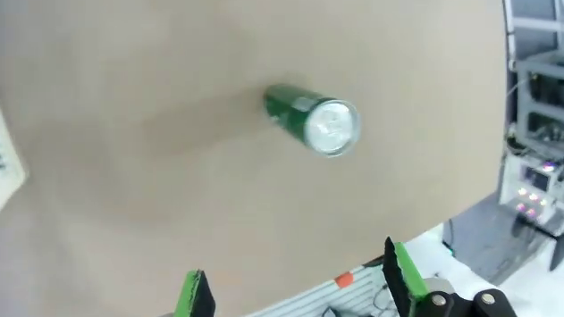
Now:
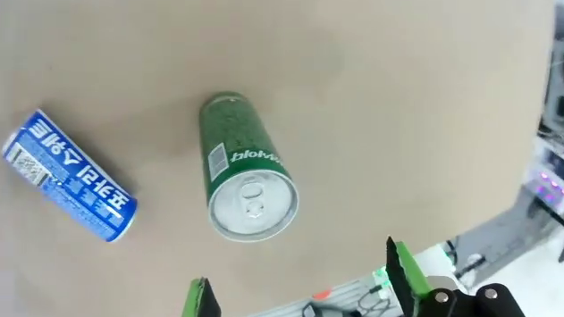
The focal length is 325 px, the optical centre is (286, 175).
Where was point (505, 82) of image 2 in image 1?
[473, 78]
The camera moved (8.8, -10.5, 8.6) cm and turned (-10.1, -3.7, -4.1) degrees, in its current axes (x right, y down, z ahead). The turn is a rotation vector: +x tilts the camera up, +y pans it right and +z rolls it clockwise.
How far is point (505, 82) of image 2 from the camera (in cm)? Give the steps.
Same point in image 1: (473, 78)
Lens distortion: too large to triangulate
Depth ≈ 34.3 cm
